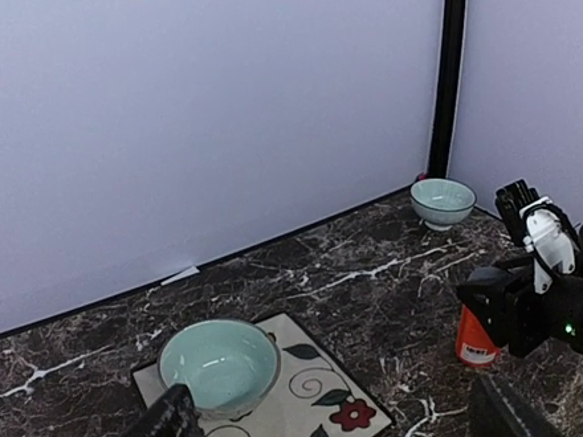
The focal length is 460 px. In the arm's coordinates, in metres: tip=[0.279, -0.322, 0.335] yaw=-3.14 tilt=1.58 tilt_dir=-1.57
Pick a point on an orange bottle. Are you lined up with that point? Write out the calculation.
Orange bottle: pixel (476, 348)
Going straight down, the gripper lands: below the picture
Offset right in the picture: about 0.160 m
Offset up in the picture: about 0.266 m
Picture right, in the arm's axes = (cos(yaw), sin(yaw)) = (cos(-3.14), sin(-3.14)) = (-1.000, -0.002)
Picture up, in the arm's axes = (-sin(yaw), cos(yaw)) = (0.002, -1.000)
Move = offset right * picture right + offset up * picture up = 0.160 * (-1.000, -0.002) + 0.266 * (0.002, -1.000) = (-0.159, -0.266) m
Goal = tip + move = (0.279, -0.322) + (-0.159, -0.266) = (0.120, -0.588) m
Length of the move = sqrt((-0.159)^2 + (-0.266)^2) = 0.310 m
Lined up (within 0.02 m)? 0.310 >= 0.02, so no
